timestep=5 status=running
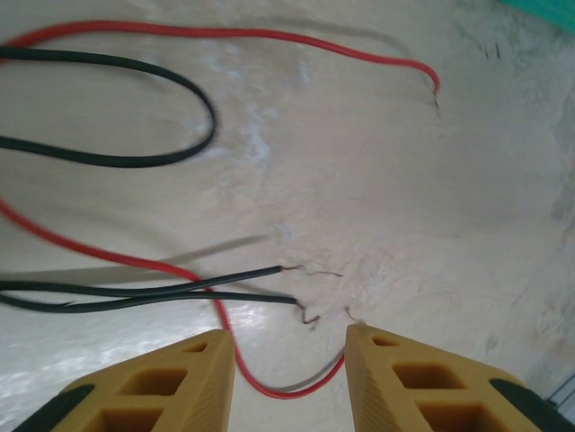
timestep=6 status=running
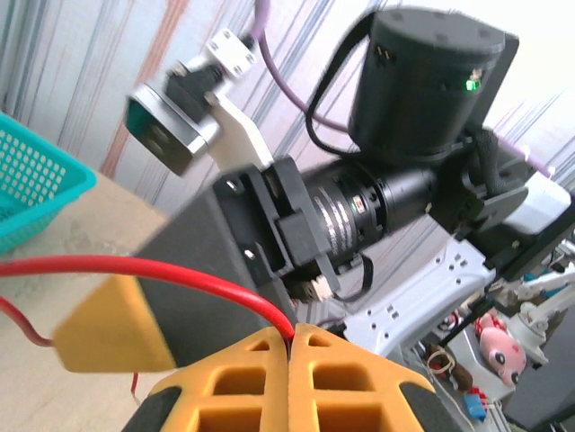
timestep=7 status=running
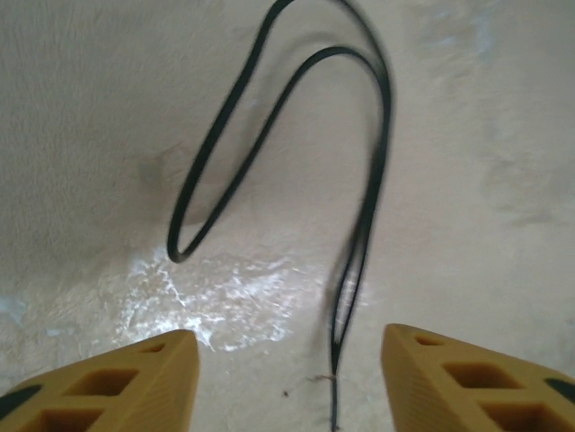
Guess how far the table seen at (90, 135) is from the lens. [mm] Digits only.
112
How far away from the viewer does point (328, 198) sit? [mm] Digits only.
149
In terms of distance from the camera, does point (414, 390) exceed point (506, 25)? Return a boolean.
False
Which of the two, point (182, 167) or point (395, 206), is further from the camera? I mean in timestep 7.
point (395, 206)
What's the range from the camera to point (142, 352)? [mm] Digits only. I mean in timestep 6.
102
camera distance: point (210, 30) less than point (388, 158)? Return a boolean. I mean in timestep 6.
False
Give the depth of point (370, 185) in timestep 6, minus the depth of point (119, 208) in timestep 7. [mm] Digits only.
62
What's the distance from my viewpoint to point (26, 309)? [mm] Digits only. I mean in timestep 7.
115
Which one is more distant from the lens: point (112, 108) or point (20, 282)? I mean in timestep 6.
point (112, 108)
